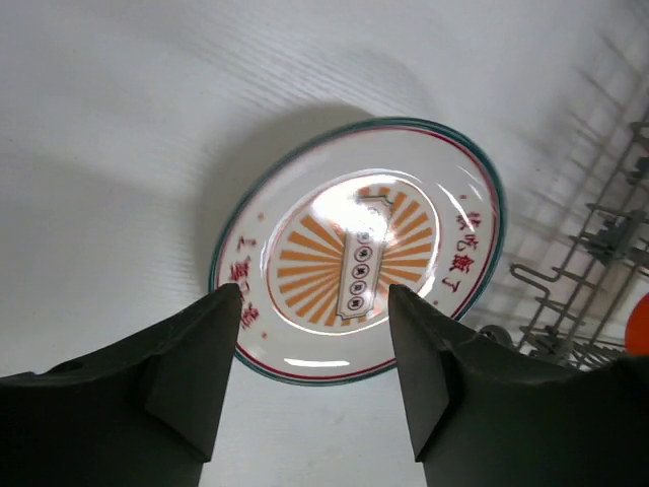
### The spot at (367,470) and the patterned plate at (355,249): which of them is farther from the lens?
1: the patterned plate at (355,249) 2: the spot at (367,470)
2

### closest to cam between the spot at (33,259) and the spot at (634,182)?
1: the spot at (33,259) 2: the spot at (634,182)
1

### quick check: the spot at (489,376) or the spot at (341,41) closer to cam?
1: the spot at (489,376) 2: the spot at (341,41)
1

### Who's farther from the camera here, the spot at (474,213) or the spot at (147,147)?
1: the spot at (474,213) 2: the spot at (147,147)
1

